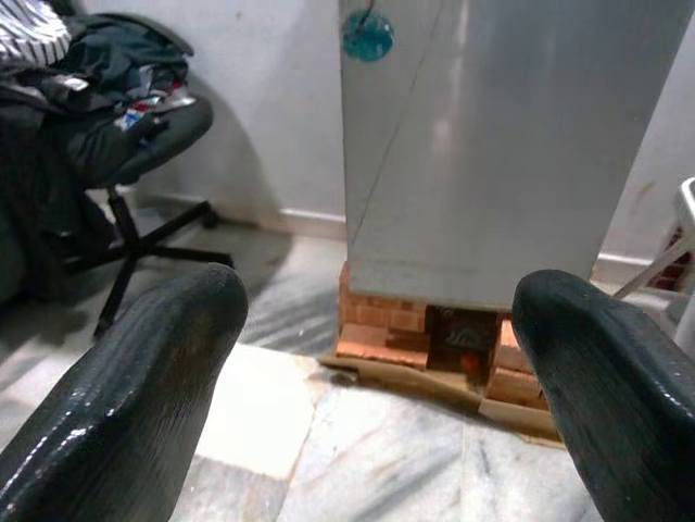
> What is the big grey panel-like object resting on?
It is resting on orange-red bricks.
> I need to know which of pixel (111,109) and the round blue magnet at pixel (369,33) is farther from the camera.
Probably pixel (111,109).
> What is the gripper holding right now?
Nothing, it's empty.
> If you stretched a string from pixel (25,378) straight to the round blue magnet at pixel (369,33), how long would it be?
I get 109.5 cm.
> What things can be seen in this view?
Two black gripper fingers, a black swivel chair piled with clothes, a large grey panel-like object, a round blue object, bricks, cardboard, part of a white seat or stool, a wall and a tiled floor.
